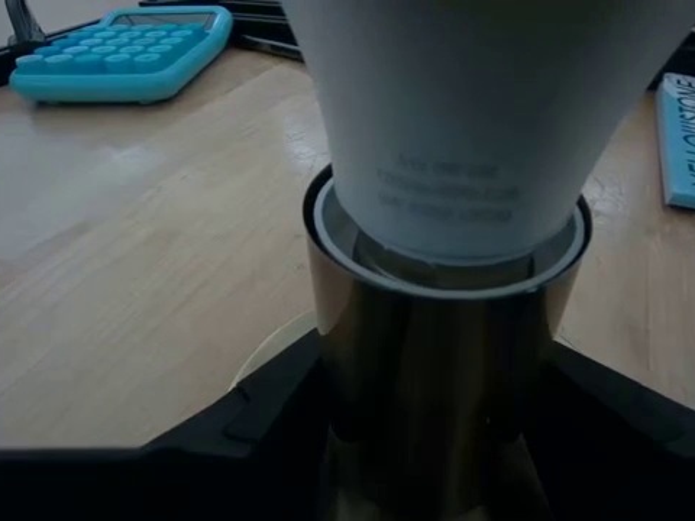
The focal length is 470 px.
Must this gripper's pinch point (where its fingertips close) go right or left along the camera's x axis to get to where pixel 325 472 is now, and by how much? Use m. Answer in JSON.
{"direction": "left", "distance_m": 0.022}

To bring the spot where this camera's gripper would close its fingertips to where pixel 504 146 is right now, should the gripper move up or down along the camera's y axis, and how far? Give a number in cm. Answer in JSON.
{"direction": "up", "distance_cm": 3.2}

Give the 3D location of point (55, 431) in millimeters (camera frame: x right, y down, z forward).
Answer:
(-75, 45, 125)

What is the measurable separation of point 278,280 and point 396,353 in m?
0.104

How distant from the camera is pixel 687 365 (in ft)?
0.406

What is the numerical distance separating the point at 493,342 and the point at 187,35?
0.339 metres

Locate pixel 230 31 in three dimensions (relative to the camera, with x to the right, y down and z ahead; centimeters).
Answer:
(-9.2, -18.2, 37.9)

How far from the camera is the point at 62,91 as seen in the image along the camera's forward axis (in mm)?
297

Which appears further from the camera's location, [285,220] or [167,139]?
[167,139]

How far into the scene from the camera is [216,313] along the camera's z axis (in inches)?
6.11

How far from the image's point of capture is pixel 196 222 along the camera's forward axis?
19.7 cm

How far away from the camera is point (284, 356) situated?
86 mm

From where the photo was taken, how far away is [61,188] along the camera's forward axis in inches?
8.93

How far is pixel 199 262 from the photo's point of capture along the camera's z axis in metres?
0.176

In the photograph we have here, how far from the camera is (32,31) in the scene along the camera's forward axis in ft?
1.167

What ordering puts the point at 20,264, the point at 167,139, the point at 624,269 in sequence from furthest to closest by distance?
the point at 167,139 → the point at 20,264 → the point at 624,269

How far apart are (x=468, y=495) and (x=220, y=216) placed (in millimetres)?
148

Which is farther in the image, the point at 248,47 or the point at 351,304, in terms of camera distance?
the point at 248,47

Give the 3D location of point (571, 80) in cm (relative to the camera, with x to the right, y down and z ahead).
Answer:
(2.1, -1.7, 4.3)

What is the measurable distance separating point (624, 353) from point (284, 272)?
111 mm

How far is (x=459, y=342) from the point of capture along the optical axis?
0.061 m

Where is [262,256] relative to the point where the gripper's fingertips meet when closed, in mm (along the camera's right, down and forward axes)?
(-49, -21, 68)

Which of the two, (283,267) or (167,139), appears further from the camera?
(167,139)

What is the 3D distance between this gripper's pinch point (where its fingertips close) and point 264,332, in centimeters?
5.7

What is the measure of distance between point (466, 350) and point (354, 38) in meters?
0.041

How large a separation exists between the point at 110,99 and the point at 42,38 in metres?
0.116

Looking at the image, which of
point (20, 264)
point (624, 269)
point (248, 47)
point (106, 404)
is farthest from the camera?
point (248, 47)
